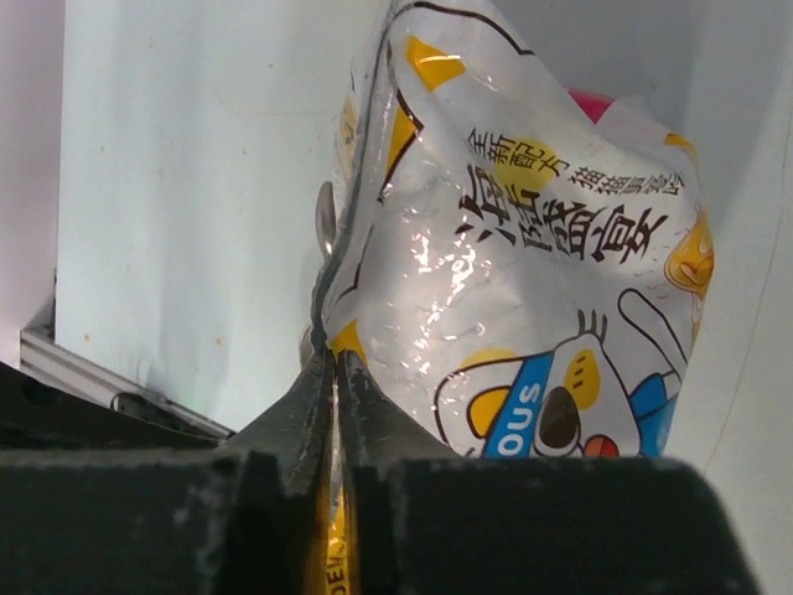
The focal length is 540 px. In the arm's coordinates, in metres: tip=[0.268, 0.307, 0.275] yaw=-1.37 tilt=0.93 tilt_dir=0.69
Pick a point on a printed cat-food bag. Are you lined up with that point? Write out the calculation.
Printed cat-food bag: at (513, 282)
Where the gripper would land, going straight down: (538, 292)
Gap right in the image: about 0.037 m (measured parallel to the ground, though from here the point appears left of the landing spot)
Gap up in the image: about 0.021 m
Image right, in the arm's axes = (cos(yaw), sin(yaw)) = (cos(-1.37), sin(-1.37)) = (0.199, -0.980)
Image up, in the arm's axes = (-sin(yaw), cos(yaw)) = (0.980, 0.199)
Move = gap right * image right + gap up * image up = 0.037 * (0.199, -0.980) + 0.021 * (0.980, 0.199) = (0.028, -0.032) m
Goal = tip + move = (0.268, 0.307) + (0.028, -0.032) = (0.296, 0.275) m
Length of the move = sqrt(0.028^2 + (-0.032)^2) = 0.043 m
Lined up (within 0.02 m)? 0.043 >= 0.02, so no
